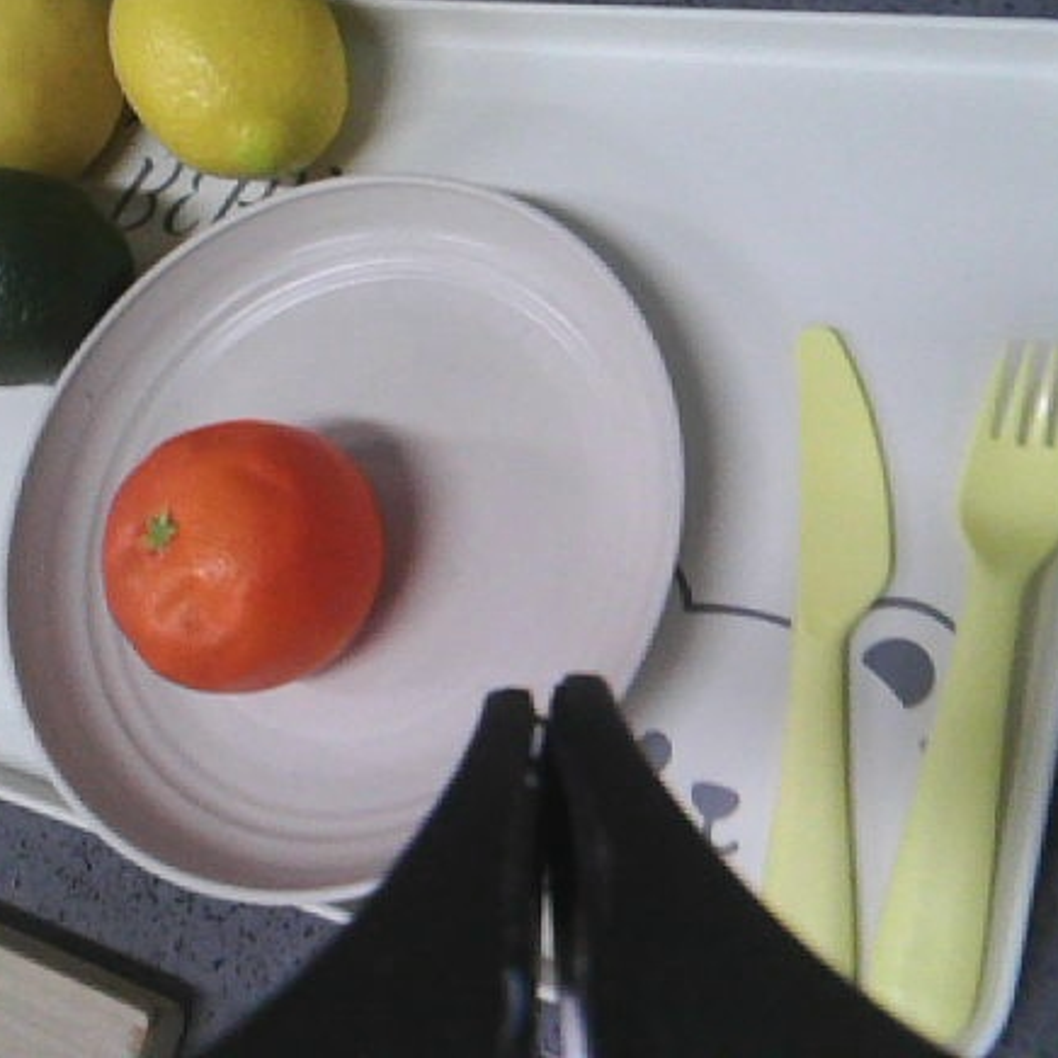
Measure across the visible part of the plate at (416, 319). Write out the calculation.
True span ≈ 19.4 cm
Edges: (45, 747), (624, 294)
Span in the image = √((624 − 45)² + (747 − 294)²) = 735 px
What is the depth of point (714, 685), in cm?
29.4
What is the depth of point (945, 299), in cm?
30.4
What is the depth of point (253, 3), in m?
0.332
